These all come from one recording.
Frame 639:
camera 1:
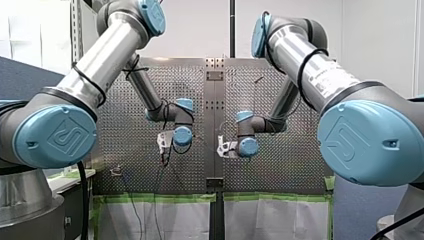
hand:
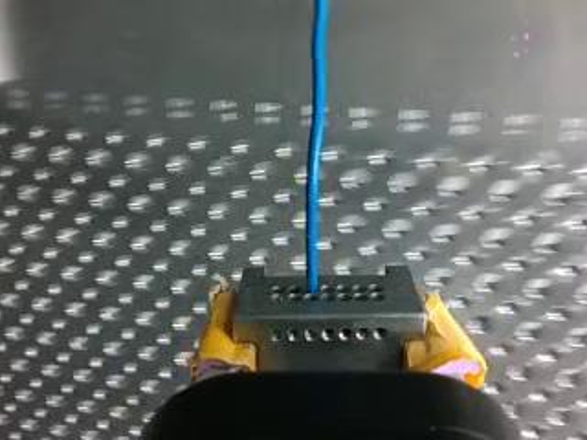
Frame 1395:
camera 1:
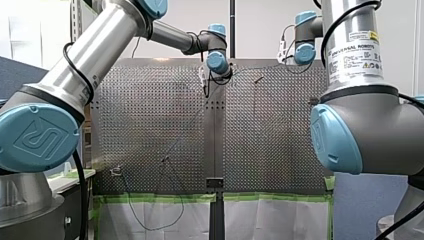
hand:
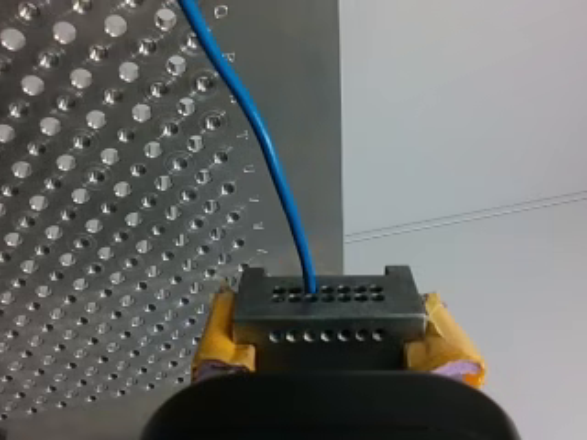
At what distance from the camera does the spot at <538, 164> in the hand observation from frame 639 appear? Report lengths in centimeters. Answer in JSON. {"result_cm": 20.9}
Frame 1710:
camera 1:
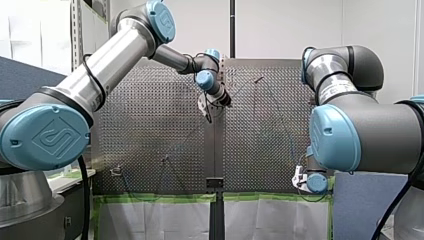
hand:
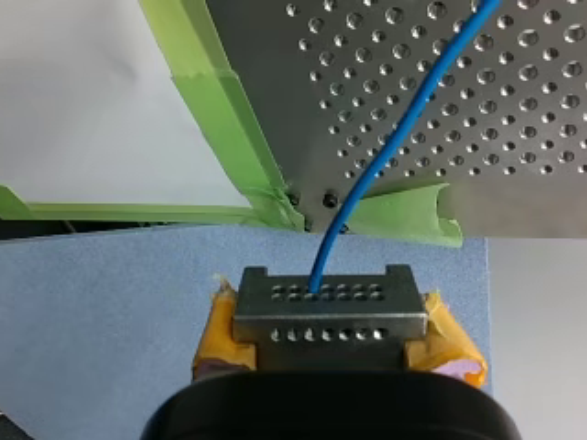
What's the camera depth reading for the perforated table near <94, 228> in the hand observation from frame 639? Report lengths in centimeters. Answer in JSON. {"result_cm": 27.2}
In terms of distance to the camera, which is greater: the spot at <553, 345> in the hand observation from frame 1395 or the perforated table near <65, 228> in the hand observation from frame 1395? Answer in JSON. {"result": "spot at <553, 345> in the hand observation from frame 1395"}
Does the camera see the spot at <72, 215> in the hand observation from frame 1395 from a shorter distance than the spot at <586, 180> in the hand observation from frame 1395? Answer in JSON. {"result": true}
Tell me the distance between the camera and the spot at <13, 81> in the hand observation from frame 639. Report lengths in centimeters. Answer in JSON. {"result_cm": 25.9}
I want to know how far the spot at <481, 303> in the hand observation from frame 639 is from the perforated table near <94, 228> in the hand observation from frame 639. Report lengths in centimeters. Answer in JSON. {"result_cm": 18.3}
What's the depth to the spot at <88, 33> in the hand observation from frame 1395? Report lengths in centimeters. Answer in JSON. {"result_cm": 22.9}
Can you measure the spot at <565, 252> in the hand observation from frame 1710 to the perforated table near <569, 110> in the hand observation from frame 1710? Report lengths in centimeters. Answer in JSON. {"result_cm": 17.7}
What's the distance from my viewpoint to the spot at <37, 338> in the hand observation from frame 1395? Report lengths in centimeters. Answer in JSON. {"result_cm": 34.3}
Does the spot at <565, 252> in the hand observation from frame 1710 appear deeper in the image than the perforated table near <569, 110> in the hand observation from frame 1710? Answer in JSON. {"result": true}
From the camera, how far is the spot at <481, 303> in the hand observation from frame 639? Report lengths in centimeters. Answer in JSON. {"result_cm": 23.1}
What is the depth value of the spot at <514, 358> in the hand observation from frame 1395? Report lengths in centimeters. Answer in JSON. {"result_cm": 98.7}
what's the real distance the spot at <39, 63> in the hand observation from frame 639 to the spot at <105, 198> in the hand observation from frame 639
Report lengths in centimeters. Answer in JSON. {"result_cm": 6.5}
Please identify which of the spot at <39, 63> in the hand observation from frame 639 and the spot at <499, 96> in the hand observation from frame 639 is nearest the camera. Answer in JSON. {"result": "spot at <499, 96> in the hand observation from frame 639"}
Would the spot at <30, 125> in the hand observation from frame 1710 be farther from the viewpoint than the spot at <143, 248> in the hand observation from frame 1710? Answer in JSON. {"result": false}
